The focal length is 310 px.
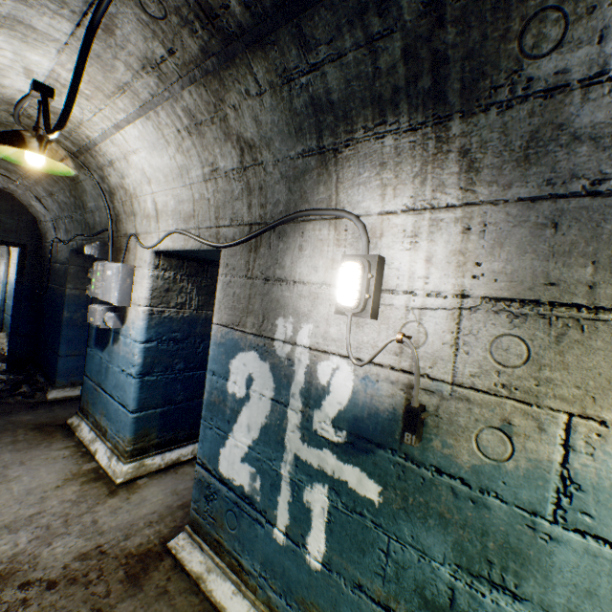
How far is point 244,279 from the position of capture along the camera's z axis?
1.94 m

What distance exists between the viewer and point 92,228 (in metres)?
3.73

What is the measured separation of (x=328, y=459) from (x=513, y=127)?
4.99 ft

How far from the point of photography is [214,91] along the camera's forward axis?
1.66 meters

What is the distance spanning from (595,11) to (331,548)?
83.6 inches

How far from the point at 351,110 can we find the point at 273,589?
2.41 m

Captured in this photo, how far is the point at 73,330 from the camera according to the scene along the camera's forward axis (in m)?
4.48

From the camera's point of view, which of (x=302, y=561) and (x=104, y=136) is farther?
(x=104, y=136)

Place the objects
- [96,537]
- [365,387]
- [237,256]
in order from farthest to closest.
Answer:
[96,537]
[237,256]
[365,387]

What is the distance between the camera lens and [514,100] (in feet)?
3.27

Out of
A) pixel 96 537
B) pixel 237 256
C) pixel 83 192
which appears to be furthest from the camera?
pixel 83 192

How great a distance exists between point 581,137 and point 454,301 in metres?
0.61

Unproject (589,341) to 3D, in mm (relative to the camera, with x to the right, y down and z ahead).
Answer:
(852, 108, 920)

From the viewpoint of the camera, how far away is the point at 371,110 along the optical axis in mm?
1284

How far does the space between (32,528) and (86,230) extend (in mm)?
3162

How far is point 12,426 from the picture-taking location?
11.4 ft

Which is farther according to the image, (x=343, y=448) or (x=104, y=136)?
(x=104, y=136)

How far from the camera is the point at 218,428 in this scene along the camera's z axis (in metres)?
2.01

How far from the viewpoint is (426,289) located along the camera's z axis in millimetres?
1229

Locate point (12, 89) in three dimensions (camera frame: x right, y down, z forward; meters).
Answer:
(-2.08, -1.53, 2.17)

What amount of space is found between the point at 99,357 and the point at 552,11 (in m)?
4.17

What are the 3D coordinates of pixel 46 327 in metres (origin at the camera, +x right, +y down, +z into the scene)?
(-4.21, 0.35, 4.96)

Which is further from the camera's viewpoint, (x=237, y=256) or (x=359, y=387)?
(x=237, y=256)
